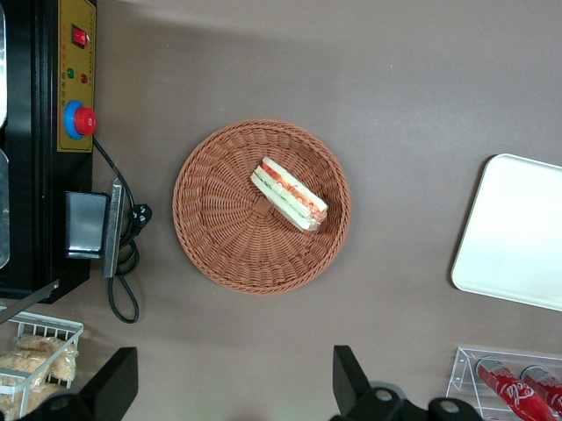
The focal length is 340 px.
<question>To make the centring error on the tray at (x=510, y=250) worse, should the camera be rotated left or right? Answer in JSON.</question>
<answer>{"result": "left"}</answer>
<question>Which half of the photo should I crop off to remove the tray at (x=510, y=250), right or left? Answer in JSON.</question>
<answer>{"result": "right"}</answer>
